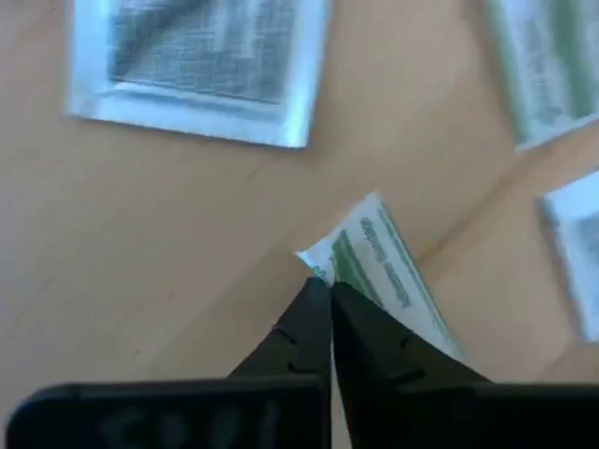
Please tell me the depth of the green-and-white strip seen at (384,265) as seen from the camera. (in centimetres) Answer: Approx. 10.9 centimetres.
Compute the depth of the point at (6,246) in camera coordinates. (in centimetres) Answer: Approx. 9.7 centimetres.
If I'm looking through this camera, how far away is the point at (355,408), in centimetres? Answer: Approx. 8.1 centimetres.
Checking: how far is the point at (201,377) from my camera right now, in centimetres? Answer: Approx. 10.9 centimetres.
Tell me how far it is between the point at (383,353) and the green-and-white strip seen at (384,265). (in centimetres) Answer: Approx. 4.3 centimetres.
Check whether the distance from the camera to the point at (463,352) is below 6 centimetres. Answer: No.
